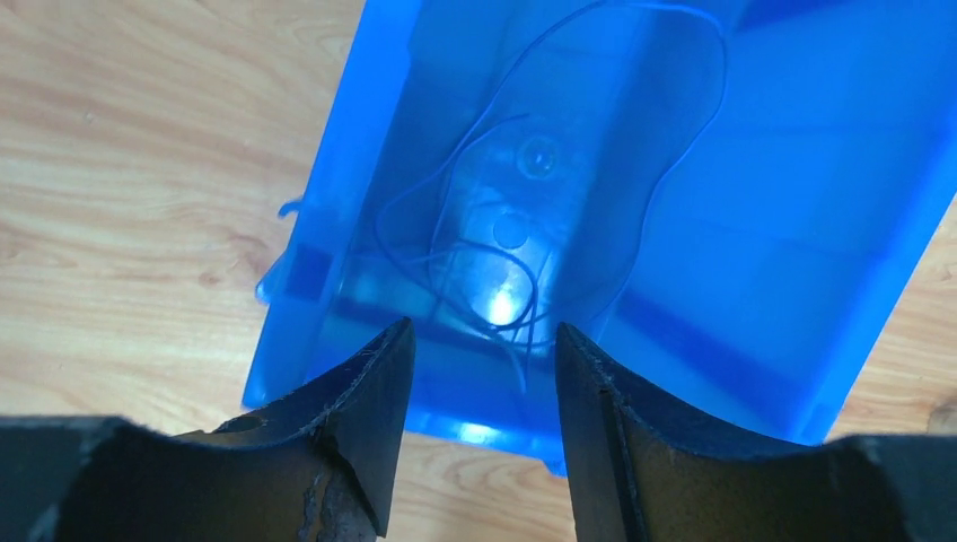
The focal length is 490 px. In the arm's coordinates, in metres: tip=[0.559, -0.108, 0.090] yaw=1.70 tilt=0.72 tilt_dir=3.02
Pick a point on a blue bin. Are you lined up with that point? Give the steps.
Blue bin: pixel (790, 225)
Where the gripper would land if lowered straight down: (449, 284)
Offset right in the picture ≈ 0.097 m
Offset up in the picture ≈ 0.034 m
Picture right, in the arm's axes = (cos(yaw), sin(yaw)) = (cos(1.70), sin(1.70)) = (-0.129, 0.992)
Picture up, in the arm's axes = (-sin(yaw), cos(yaw)) = (-0.992, -0.129)
Move = offset right × picture right + offset up × picture up = 0.097 × (-0.129, 0.992) + 0.034 × (-0.992, -0.129) = (-0.046, 0.092) m
New position = tip + move = (0.559, -0.108) + (-0.046, 0.092) = (0.513, -0.016) m
Distance to move = √((-0.046)² + 0.092²) = 0.103 m
Lined up (within 0.02 m)? 0.103 ≥ 0.02, so no
